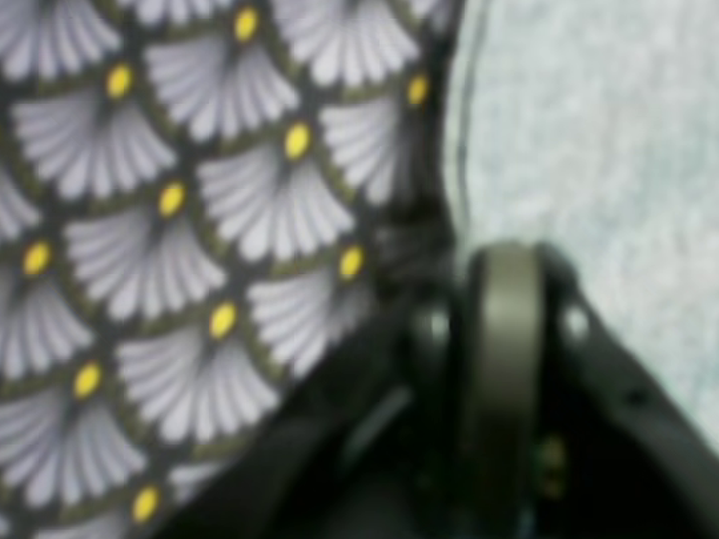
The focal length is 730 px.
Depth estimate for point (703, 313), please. 13.8 cm
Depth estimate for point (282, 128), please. 16.2 cm
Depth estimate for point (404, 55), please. 16.3 cm
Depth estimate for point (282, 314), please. 15.5 cm
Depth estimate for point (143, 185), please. 16.2 cm
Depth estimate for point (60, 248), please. 16.1 cm
